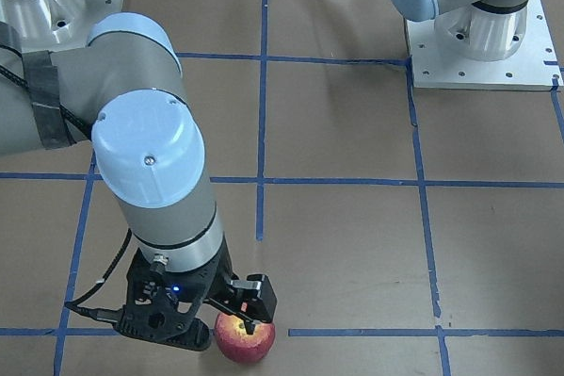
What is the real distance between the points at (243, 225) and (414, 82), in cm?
38.6
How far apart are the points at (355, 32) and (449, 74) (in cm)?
17.7
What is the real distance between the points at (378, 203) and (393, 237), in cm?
5.8
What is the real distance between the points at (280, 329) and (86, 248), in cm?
29.3
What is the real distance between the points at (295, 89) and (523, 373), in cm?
55.5
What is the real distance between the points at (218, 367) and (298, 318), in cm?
12.0
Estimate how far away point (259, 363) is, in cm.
83.0
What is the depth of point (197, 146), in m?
0.487
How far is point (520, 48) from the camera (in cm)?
110.4
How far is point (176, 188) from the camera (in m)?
0.483
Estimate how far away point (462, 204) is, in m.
0.965
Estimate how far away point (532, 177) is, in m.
0.995
